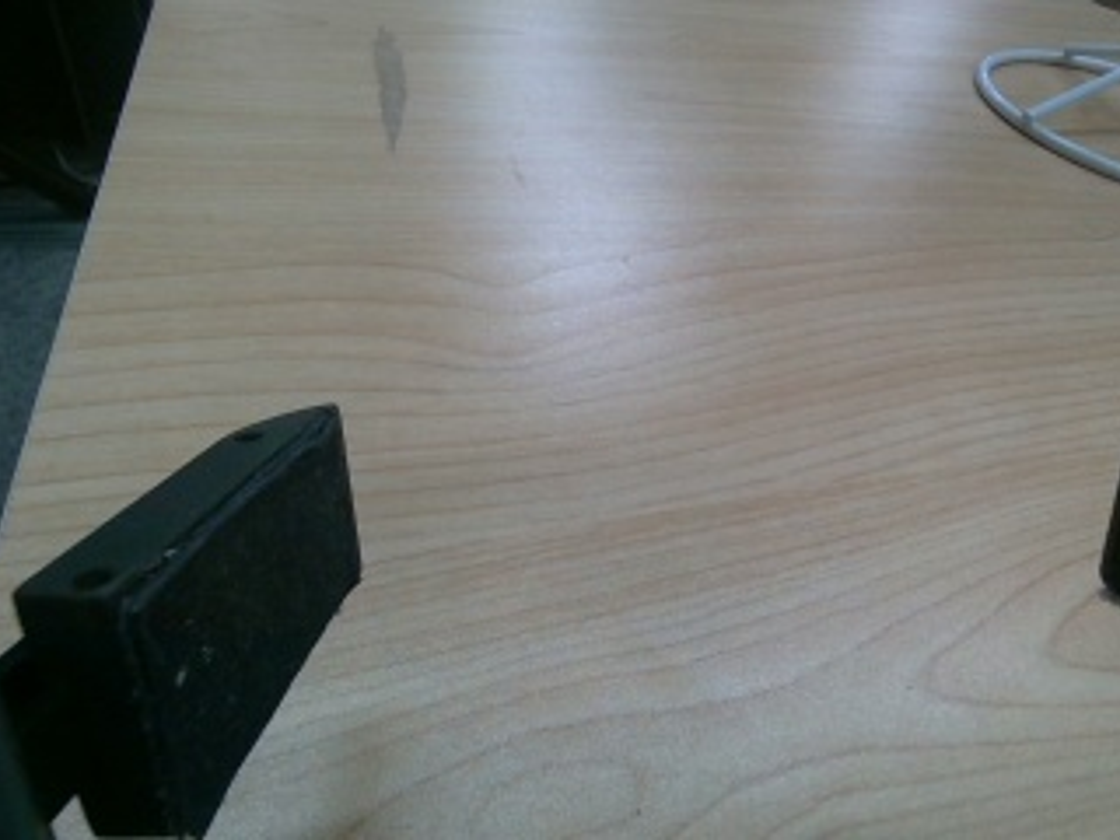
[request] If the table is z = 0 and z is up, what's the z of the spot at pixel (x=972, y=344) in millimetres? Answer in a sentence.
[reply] Its height is 0 millimetres.
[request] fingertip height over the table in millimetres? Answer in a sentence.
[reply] The tips are 39 millimetres up.
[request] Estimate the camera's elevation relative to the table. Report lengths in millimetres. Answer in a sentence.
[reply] It's 119 millimetres up.
